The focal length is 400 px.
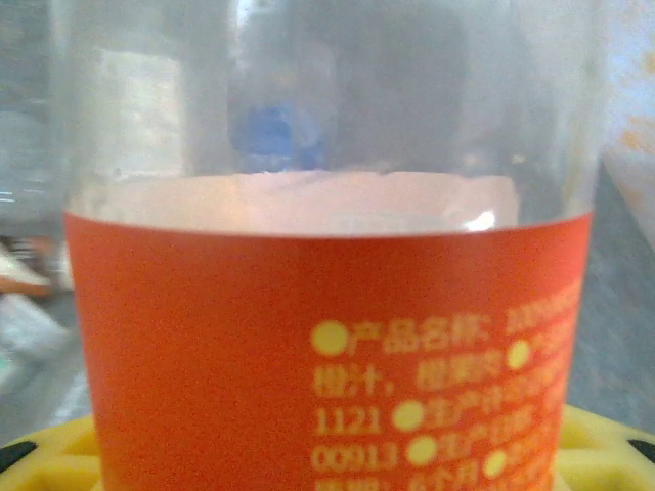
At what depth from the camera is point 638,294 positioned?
18.98 inches

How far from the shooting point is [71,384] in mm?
251

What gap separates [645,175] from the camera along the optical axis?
0.531 meters

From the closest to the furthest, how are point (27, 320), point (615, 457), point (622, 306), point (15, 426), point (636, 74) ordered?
1. point (615, 457)
2. point (27, 320)
3. point (15, 426)
4. point (622, 306)
5. point (636, 74)

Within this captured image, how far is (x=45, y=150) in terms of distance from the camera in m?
0.237

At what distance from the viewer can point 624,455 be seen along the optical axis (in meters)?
0.057

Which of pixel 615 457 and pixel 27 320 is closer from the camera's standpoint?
pixel 615 457

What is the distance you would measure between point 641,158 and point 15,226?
0.679 m

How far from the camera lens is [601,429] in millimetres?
63

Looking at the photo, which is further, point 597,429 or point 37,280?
point 37,280

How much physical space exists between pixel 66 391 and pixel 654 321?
603mm

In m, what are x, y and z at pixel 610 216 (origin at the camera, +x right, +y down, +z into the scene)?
(0.366, -0.038, 0.506)

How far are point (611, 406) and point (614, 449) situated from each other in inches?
18.05

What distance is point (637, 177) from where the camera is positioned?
539 millimetres

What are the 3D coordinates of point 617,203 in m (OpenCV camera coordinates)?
(0.386, -0.057, 0.521)

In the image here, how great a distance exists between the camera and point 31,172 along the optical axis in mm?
229

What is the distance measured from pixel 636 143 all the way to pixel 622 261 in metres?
0.166
